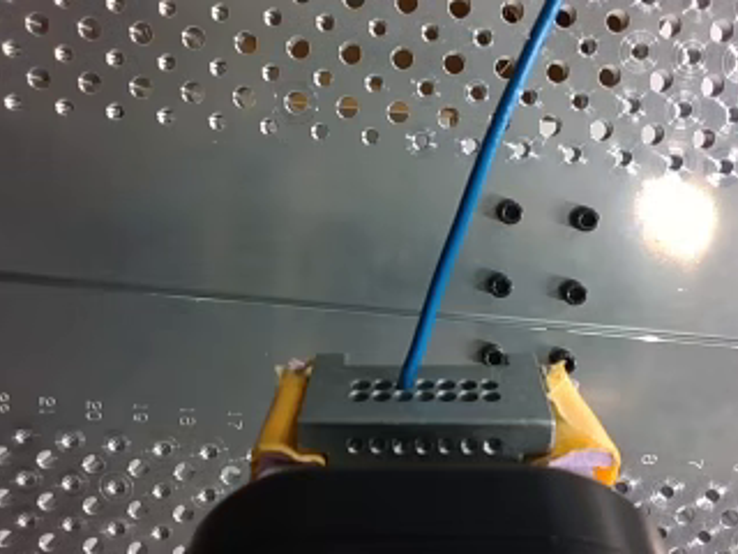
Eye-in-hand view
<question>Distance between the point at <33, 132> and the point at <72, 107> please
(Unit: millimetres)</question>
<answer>approx 19 millimetres</answer>
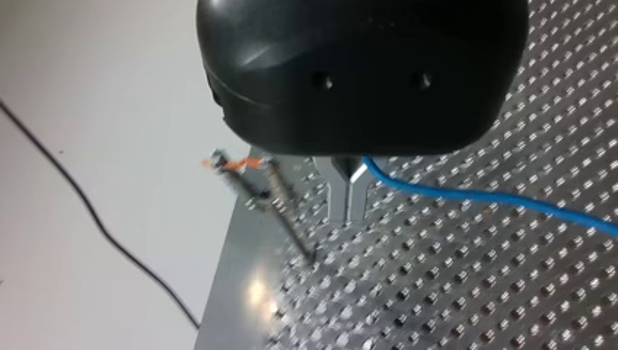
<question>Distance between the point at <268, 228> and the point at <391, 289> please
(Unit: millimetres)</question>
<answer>approx 113 millimetres</answer>
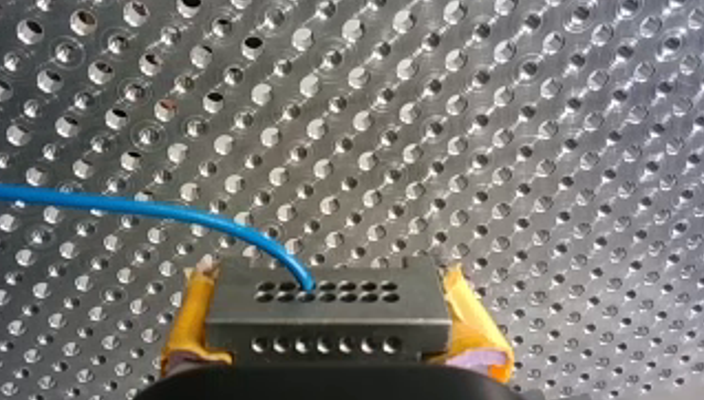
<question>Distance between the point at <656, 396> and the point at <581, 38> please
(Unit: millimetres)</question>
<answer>approx 249 millimetres</answer>
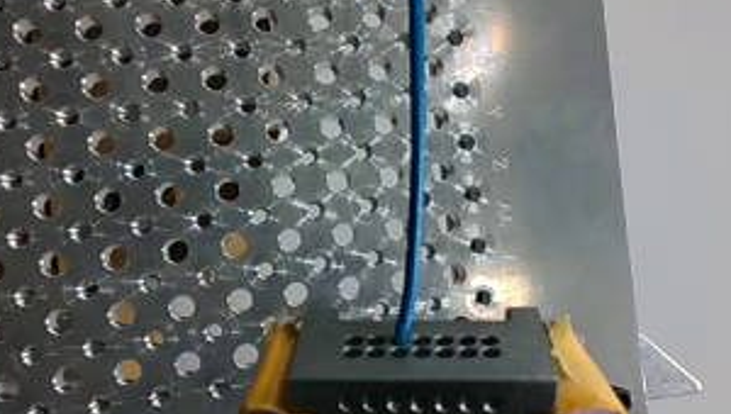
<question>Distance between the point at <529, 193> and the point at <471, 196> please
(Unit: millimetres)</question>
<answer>approx 23 millimetres</answer>
